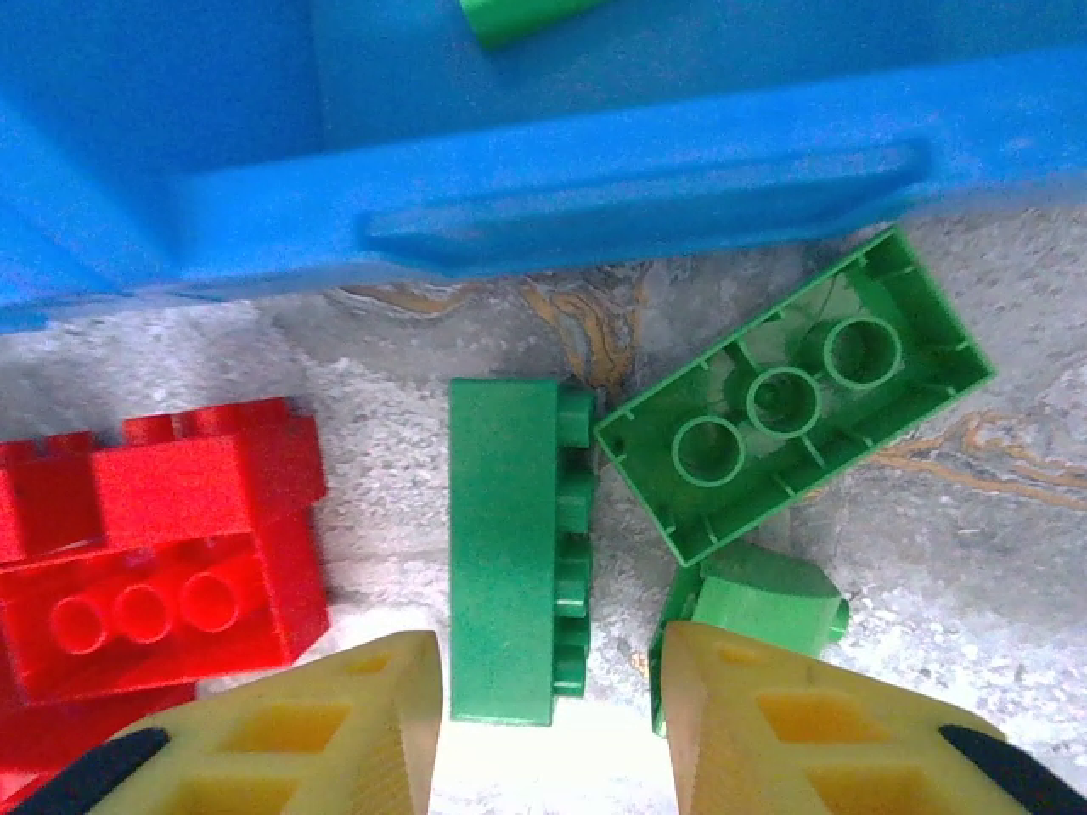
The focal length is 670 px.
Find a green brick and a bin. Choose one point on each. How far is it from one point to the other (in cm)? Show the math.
Green brick: at (512, 562), depth ≈ 11.7 cm
Bin: at (646, 189), depth ≈ 8.7 cm
Difference in the image plane ≈ 5.9 cm
Depth difference = 11.7 − 8.7 = 3.0 cm
Distance = √(difference in the image plane² + depth difference²) = √(5.9² + 3.0²) = 6.6 cm
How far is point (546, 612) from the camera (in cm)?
11.8
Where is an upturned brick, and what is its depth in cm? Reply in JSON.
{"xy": [790, 410], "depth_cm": 13.1}
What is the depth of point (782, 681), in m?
0.073
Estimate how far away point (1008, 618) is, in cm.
13.8
